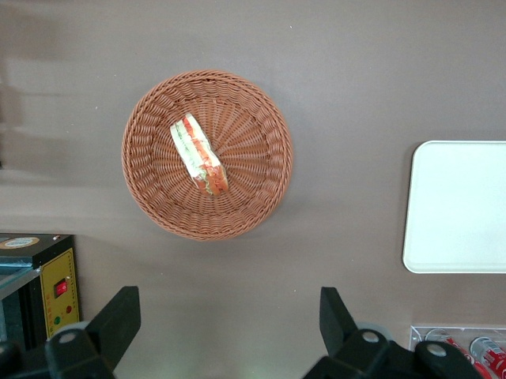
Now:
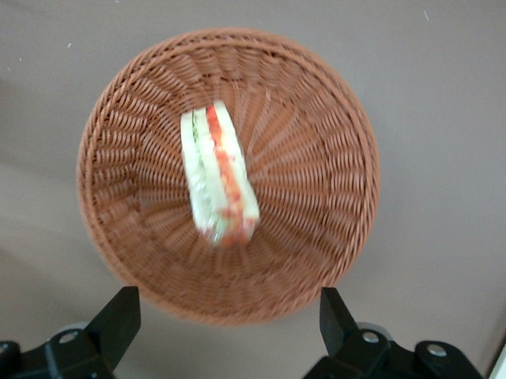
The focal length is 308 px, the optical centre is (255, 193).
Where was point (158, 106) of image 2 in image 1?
[155, 126]
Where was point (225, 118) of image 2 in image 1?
[193, 121]
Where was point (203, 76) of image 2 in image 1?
[175, 102]
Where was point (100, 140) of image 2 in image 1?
[130, 154]
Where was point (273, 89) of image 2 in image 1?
[216, 97]
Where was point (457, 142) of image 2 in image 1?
[334, 93]
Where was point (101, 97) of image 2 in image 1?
[125, 130]
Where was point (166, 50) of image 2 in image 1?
[151, 95]
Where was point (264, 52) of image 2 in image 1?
[203, 80]
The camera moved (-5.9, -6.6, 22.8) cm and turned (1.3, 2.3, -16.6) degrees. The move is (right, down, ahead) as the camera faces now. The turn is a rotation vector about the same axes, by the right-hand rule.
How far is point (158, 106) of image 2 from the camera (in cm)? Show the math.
Same point in image 1: (155, 126)
Lens distortion: small
Without the rotation = (155, 126) rotated by (-1.3, -2.3, 16.6) degrees = (165, 105)
Disparity in x = 165 - 158 = 7 px, too small to triangulate
Depth ≈ 31.9 cm
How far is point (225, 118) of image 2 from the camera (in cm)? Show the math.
Same point in image 1: (193, 121)
Lens distortion: small
Without the rotation = (193, 121) rotated by (-1.3, -2.3, 16.6) degrees = (203, 111)
Disparity in x = 203 - 225 = -22 px
Pixels from centre = 203 - 255 = -52 px
Depth = (focal length * move right - pixels from centre * move ahead) / disparity = (308 * (-5.9) - (-52) * 22.8) / (-22) = (-1817.2 - (-1185.6)) / (-22) = -631.6 / (-22) = 28.7 cm
